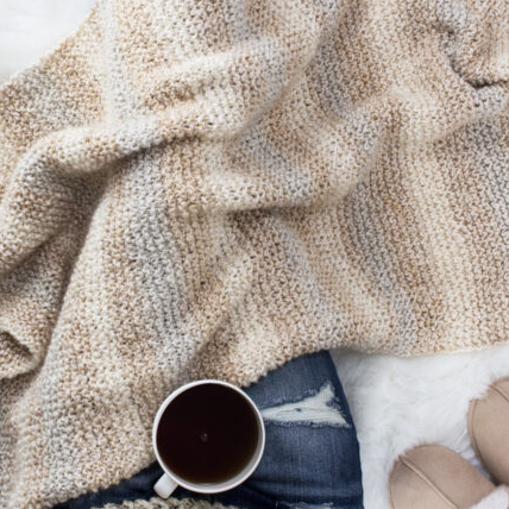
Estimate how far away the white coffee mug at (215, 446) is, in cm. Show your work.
Edges: (208, 379), (208, 495)
Actual span ≈ 11.5 cm
Span in the image = 495 - 379 = 116 px
Focal length ≈ 680 px
Distance from the camera = focal length * actual span / span in the image = 680 * 11.5 / 116 = 67.4 cm
